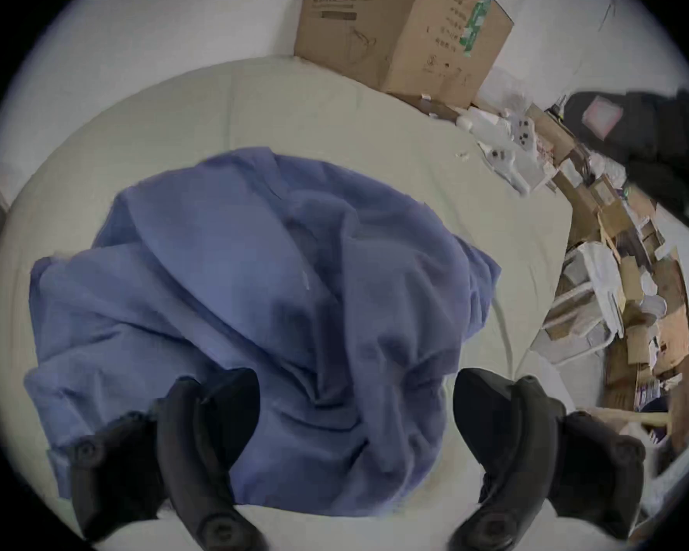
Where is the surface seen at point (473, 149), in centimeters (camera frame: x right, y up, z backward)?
(29.0, 28.8, -39.0)

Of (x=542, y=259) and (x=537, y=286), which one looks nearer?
(x=537, y=286)

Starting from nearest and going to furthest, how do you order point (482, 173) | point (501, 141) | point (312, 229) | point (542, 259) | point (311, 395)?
point (311, 395) < point (312, 229) < point (542, 259) < point (482, 173) < point (501, 141)

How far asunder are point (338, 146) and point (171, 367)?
0.300 metres

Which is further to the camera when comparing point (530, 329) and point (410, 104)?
point (410, 104)

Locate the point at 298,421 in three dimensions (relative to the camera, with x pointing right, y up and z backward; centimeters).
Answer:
(-2.9, -9.0, -11.5)

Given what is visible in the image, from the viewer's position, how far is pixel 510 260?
235mm

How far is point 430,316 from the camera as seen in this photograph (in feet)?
0.408

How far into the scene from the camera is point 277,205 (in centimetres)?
17.1

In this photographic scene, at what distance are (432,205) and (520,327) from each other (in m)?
0.179

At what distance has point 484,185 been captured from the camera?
1.025 ft

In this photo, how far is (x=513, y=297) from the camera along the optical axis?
20.7cm

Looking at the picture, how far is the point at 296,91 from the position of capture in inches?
13.75

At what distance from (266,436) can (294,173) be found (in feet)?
0.707

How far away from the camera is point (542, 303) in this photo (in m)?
0.219

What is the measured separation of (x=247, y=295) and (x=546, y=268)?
40.6cm

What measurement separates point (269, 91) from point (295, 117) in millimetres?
164

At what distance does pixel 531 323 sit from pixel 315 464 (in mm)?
270

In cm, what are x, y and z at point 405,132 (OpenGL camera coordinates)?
(10.8, 25.9, -33.4)

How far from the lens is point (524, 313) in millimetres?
202

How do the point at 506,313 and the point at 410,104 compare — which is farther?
the point at 410,104

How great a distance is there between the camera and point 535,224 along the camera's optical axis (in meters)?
0.307

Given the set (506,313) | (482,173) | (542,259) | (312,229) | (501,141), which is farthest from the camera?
(501,141)
